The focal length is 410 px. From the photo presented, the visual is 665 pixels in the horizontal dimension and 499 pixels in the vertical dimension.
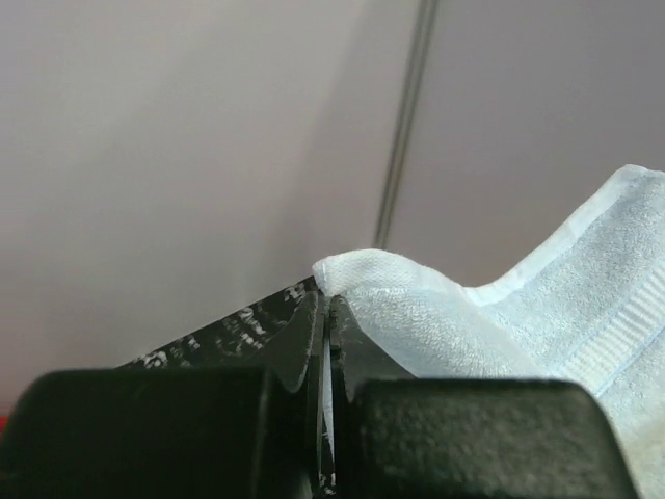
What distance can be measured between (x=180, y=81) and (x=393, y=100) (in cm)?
49.3

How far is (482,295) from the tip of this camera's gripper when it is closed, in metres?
0.119

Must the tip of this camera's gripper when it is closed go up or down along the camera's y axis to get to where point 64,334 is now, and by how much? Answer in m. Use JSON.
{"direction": "down", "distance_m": 0.114}

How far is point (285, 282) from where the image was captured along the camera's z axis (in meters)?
0.987

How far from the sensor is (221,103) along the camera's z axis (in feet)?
2.075

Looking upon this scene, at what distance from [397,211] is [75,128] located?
75.6 cm

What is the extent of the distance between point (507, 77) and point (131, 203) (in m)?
0.702

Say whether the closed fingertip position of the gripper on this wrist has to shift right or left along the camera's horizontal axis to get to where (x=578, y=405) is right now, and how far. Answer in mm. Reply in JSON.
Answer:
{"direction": "right", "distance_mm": 22}

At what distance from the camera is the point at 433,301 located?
178 millimetres

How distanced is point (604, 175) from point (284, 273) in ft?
2.217

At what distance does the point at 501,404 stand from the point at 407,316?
136 mm

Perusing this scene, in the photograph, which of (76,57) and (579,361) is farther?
(76,57)

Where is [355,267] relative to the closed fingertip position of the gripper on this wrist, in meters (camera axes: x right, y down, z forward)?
(0.010, -0.014, 0.008)

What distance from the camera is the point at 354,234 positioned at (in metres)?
1.088

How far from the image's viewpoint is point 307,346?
0.307 feet

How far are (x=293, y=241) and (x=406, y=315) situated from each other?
0.775 metres

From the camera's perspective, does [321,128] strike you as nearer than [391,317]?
No

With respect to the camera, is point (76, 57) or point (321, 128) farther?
point (321, 128)

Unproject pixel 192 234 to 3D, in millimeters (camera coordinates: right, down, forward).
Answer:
(-254, -34, 728)

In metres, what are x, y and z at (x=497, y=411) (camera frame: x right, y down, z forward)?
(0.013, 0.013, 0.032)

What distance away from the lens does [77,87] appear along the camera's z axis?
19.39 inches

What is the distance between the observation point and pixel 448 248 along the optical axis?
3.288 feet

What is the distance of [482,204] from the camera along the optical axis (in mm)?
893

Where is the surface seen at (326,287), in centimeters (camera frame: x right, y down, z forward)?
(-0.3, 1.3, 15.0)

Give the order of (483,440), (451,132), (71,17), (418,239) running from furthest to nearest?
(418,239), (451,132), (71,17), (483,440)

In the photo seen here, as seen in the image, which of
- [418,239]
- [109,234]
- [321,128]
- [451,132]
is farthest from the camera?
[418,239]

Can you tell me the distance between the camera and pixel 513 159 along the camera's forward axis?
2.645 feet
